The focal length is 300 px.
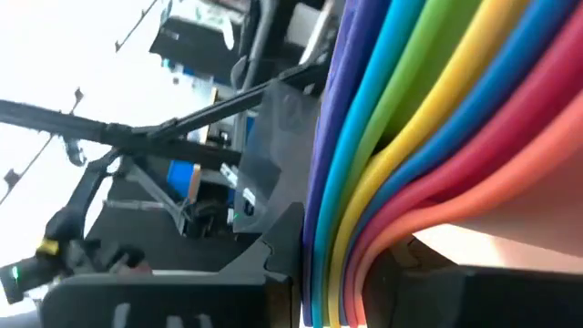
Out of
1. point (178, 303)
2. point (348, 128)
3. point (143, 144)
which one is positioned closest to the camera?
point (178, 303)

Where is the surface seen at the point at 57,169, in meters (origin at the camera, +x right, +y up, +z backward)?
(-1.981, -0.038, -2.465)

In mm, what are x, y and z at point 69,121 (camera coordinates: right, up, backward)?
(-347, 68, -455)

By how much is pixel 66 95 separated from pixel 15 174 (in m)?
0.850

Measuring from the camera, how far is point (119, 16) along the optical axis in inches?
117.66

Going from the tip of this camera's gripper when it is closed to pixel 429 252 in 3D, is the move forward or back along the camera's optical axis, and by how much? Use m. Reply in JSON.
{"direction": "back", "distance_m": 0.041}

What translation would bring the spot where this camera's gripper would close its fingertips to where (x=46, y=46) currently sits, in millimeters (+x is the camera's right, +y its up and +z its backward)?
(-2296, 1127, -2599)

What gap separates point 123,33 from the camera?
2998 millimetres

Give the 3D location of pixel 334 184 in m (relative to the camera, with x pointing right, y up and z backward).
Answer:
(0.010, -0.004, -0.067)

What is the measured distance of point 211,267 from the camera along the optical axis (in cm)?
209.6

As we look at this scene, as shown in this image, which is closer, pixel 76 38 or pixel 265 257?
pixel 265 257

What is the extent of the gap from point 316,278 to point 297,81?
0.371 metres

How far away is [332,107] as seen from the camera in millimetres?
62

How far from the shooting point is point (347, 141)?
6.1cm

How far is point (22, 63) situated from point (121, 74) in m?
0.776

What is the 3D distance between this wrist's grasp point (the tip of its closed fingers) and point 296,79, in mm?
340

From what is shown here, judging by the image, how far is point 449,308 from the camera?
0.149 ft

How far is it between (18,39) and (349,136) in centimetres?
373.2

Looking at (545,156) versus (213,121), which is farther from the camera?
(213,121)

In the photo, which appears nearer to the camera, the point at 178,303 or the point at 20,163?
the point at 178,303

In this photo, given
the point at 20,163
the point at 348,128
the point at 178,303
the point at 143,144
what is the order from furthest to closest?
the point at 20,163, the point at 143,144, the point at 348,128, the point at 178,303

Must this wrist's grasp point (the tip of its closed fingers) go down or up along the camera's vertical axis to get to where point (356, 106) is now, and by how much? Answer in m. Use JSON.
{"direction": "up", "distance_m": 0.030}

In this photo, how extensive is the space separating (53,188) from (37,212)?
0.722 feet

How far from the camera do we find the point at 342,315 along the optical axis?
85 millimetres

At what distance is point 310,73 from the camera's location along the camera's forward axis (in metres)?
0.408

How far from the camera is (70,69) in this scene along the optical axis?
2.789 meters

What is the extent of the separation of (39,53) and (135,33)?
851 mm
